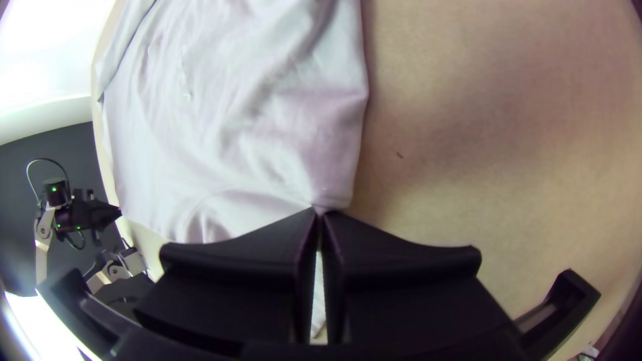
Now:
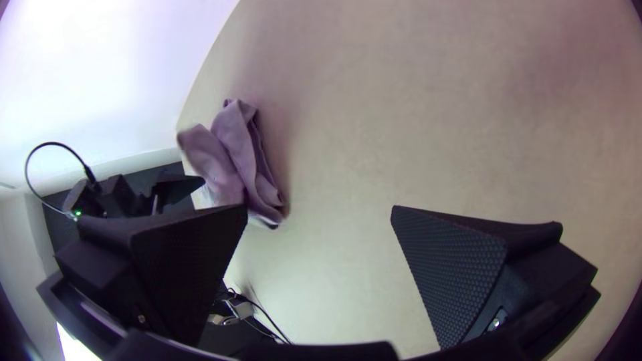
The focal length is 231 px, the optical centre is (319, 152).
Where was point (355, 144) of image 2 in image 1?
out of view
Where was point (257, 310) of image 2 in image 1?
[147, 264]
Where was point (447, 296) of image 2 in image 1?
on the gripper
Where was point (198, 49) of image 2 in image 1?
out of view
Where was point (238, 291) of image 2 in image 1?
[131, 244]
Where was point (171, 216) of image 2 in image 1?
on the gripper
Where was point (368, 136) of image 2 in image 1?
out of view
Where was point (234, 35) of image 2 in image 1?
out of view
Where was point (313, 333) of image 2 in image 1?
hidden
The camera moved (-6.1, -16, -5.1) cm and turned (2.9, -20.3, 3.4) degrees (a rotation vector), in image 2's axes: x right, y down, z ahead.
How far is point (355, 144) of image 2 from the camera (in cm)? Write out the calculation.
Same point in image 1: out of view, so can't triangulate
Depth ≈ 20.0 cm
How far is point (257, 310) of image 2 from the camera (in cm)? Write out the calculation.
Same point in image 1: (147, 264)
Lens distortion: too large to triangulate
Depth ≈ 57.0 cm
